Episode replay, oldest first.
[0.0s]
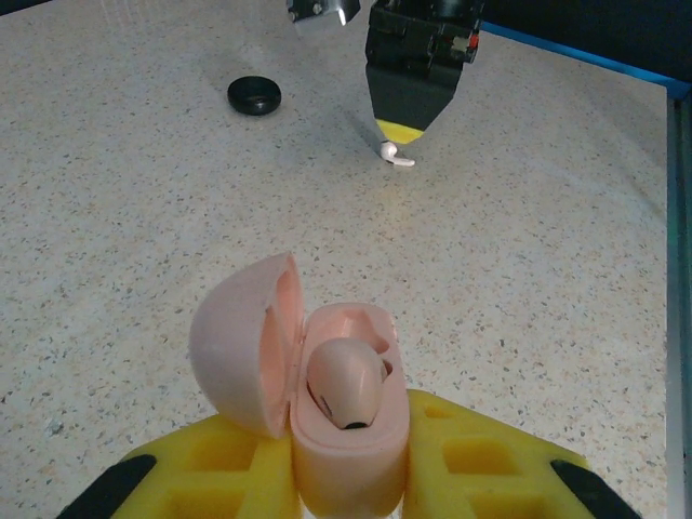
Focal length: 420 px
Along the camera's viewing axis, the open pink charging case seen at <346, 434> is 6.5 cm out.
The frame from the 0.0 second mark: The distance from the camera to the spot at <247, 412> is 6.3 cm.
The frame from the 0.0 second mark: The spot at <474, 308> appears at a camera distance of 27.5 cm.
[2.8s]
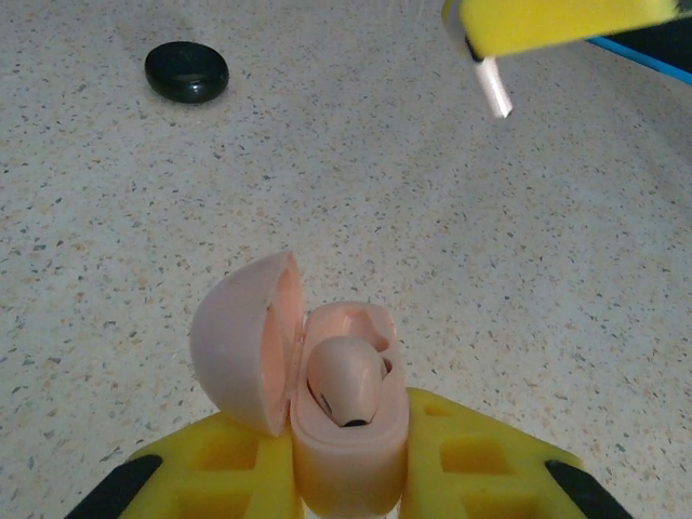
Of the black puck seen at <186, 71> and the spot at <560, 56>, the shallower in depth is the black puck seen at <186, 71>.
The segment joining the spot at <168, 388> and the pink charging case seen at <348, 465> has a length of 11.9 cm.
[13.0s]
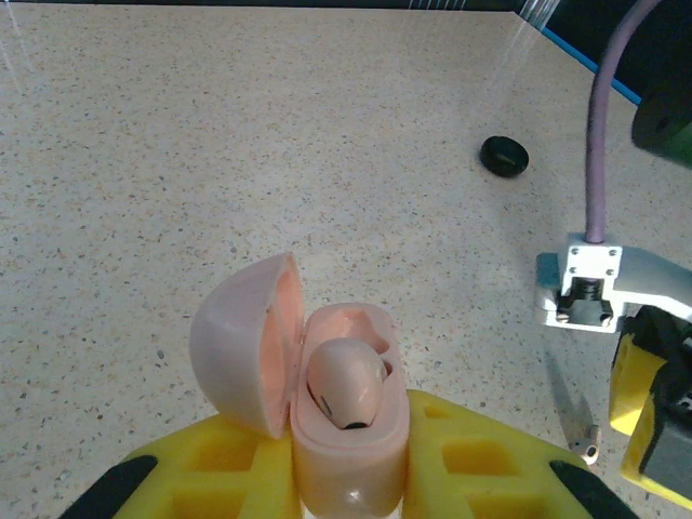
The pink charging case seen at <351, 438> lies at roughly 6.4 cm from the camera.
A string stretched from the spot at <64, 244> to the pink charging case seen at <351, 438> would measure 26.9 cm.
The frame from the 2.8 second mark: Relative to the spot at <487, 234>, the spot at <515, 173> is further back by 4.0 cm.
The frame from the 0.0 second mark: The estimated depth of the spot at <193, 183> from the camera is 32.3 cm.
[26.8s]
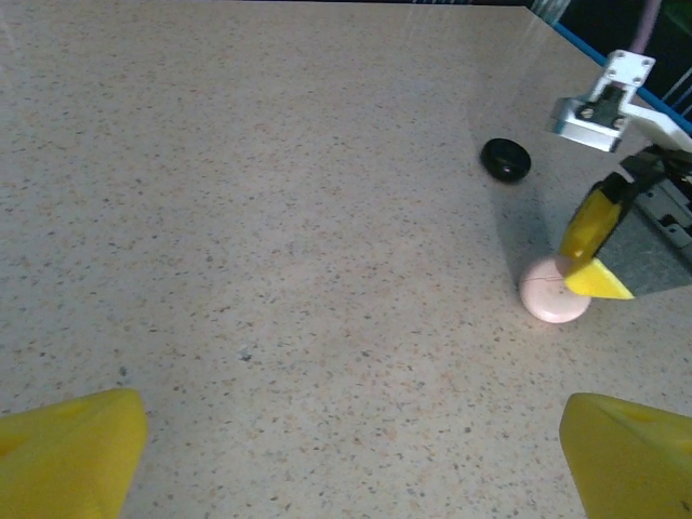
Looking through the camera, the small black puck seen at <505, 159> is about 39.1 cm away.
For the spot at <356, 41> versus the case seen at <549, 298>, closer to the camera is the case seen at <549, 298>.
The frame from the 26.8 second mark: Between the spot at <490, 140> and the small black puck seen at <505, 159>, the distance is 2.9 cm.
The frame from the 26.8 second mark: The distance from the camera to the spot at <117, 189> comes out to 29.2 cm.
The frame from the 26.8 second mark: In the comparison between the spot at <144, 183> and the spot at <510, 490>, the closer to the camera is the spot at <510, 490>.
